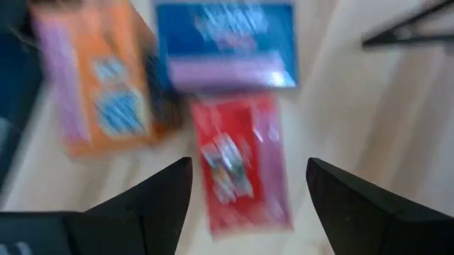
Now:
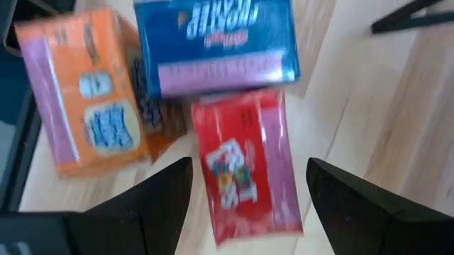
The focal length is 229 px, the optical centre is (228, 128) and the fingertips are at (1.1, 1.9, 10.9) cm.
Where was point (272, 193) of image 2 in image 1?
[266, 190]
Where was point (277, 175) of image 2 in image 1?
[270, 172]
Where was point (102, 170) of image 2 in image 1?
[111, 153]
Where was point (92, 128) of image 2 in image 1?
[104, 112]
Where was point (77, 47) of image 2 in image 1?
[97, 36]
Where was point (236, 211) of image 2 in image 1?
[231, 205]
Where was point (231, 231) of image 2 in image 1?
[226, 223]
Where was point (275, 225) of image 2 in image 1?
[268, 220]
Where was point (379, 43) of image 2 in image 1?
[368, 58]
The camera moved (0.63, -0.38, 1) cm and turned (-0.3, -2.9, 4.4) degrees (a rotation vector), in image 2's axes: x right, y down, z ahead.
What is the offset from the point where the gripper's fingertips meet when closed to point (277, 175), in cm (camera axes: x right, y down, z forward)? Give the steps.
In image 1: (270, 172)
Lens distortion: small
With the camera's turn undone = (270, 172) rotated by (0.3, 2.9, -4.4) degrees = (285, 167)
Disparity in x = 285 - 277 = 8 px, too small to triangulate
Depth ≈ 10.0 cm
Right of the camera = (x - centre x) × depth / focal length = (277 - 228) × 10.0 / 229 = 2.1 cm
Down from the camera = (y - centre y) × depth / focal length = (175 - 128) × 10.0 / 229 = 2.1 cm
Offset = (right, down, depth) - fingertips = (2.1, 2.1, 10.0) - (1.1, 1.9, 10.9) = (1.0, 0.2, -0.9) cm
Between the fingers? yes
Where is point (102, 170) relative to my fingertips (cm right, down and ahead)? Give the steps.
In image 1: (111, 153)
Lens distortion: small
With the camera's turn undone = (111, 153) rotated by (0.3, 2.9, -4.4) degrees = (127, 159)
Disparity in x = 127 - 102 = 25 px
Pixels from centre = 127 - 228 = -101 px
Depth = (focal length × move right - pixels from centre × move ahead) / disparity = (229 × 0.63 - (-101) × 1) / 25 = (144.27 - (-101)) / 25 = 245.27 / 25 = 9.8 cm
Right of the camera = (x - centre x) × depth / focal length = (102 - 228) × 9.8 / 229 = -5.4 cm
Down from the camera = (y - centre y) × depth / focal length = (170 - 128) × 9.8 / 229 = 1.8 cm
Offset = (right, down, depth) - fingertips = (-5.4, 1.8, 9.8) - (1.1, 1.9, 10.9) = (-6.5, -0.1, -1.1) cm
Between the fingers? no
